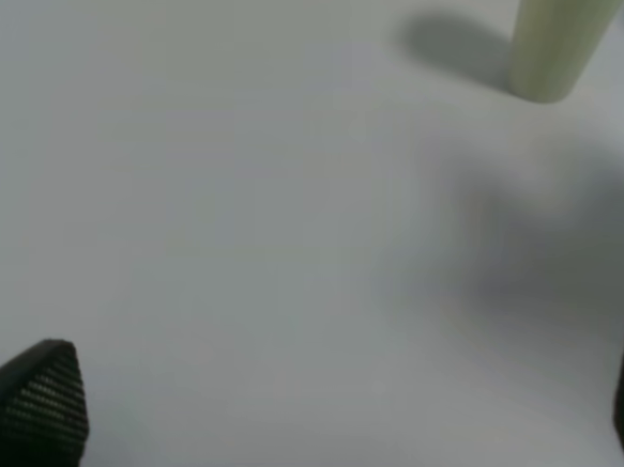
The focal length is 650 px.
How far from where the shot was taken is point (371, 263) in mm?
381

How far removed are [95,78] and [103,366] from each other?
0.792 ft

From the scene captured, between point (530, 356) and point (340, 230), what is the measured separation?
12.7 centimetres

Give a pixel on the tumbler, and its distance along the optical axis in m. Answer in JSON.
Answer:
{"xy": [560, 32], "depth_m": 0.397}

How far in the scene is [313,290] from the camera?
0.370 metres

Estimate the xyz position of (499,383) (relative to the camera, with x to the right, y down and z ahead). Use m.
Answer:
(0.095, 0.076, 0.335)

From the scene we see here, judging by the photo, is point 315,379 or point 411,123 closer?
point 315,379

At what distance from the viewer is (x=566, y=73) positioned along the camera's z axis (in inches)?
16.87

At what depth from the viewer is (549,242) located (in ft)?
1.279

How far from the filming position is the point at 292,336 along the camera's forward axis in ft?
1.154

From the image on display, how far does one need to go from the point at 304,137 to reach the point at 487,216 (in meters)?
0.133

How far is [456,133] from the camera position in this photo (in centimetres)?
44.7

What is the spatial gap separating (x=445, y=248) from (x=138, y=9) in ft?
1.099

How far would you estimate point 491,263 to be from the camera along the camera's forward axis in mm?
381

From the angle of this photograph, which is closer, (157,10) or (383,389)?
(383,389)

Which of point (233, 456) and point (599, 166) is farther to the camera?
point (599, 166)

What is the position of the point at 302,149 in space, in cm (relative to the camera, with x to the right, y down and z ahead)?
(-0.7, -5.7, 43.9)

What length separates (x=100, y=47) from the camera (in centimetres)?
51.0
